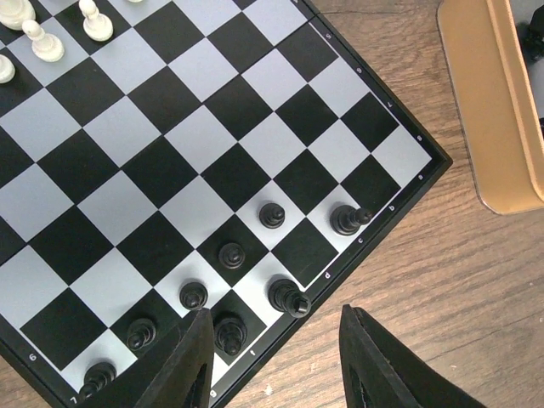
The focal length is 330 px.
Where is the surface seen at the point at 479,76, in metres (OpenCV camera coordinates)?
(0.144, -0.091, 0.231)

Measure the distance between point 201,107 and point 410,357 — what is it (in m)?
0.184

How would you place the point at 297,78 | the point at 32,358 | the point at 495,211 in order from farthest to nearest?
the point at 495,211
the point at 297,78
the point at 32,358

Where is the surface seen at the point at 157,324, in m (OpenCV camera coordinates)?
(-0.067, 0.066, 0.187)

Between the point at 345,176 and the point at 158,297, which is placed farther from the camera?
the point at 345,176

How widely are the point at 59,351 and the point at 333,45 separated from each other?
251 millimetres

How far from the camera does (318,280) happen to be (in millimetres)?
207

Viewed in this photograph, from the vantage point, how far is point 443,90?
261 millimetres

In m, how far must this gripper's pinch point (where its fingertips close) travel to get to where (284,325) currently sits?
0.111

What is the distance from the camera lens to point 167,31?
0.684 feet

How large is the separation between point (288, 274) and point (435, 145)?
138mm

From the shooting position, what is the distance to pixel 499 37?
0.698 feet

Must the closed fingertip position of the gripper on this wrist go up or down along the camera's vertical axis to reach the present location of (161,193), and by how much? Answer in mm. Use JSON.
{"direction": "up", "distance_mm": 43}

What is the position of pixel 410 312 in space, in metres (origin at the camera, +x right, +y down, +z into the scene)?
(0.095, 0.074, 0.234)

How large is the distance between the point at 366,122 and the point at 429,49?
0.098 m

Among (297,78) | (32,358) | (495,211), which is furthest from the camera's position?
(495,211)

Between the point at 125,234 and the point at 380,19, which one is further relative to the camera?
the point at 380,19

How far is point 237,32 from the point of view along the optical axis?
217mm

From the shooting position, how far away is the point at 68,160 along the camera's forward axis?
0.189 m

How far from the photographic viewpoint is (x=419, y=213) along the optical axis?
0.801 feet

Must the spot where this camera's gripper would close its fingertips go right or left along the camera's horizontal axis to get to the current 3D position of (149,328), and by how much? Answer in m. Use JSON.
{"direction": "left", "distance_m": 0.069}

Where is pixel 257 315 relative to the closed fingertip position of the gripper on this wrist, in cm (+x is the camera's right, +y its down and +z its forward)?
(-1.1, 3.0, 10.3)

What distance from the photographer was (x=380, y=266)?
23.4 cm

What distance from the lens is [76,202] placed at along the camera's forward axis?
18.7 cm

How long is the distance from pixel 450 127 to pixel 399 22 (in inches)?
3.65

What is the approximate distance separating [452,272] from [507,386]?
3.61 inches
